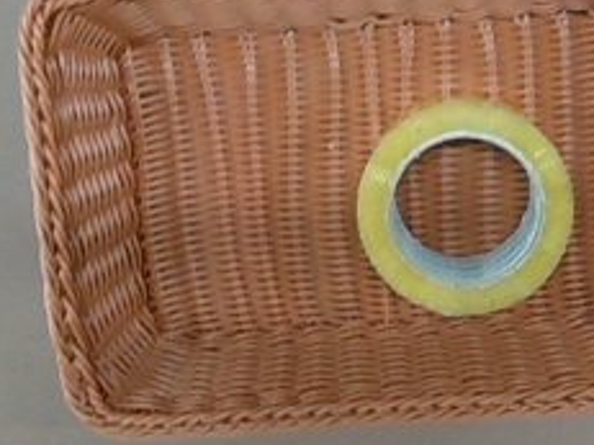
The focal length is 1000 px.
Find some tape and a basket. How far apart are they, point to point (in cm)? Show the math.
Tape: pixel (500, 276), depth ~ 51.3 cm
Basket: pixel (214, 106), depth ~ 55.1 cm
Gap in the image plane ~ 17.7 cm
Depth gap = 55.1 - 51.3 = 3.8 cm
Distance = sqrt(gap in the image plane**2 + depth gap**2) = sqrt(17.7**2 + 3.8**2) = 18.1 cm
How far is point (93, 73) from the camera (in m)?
0.532
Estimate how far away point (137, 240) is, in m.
0.558
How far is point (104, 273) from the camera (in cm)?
52.9
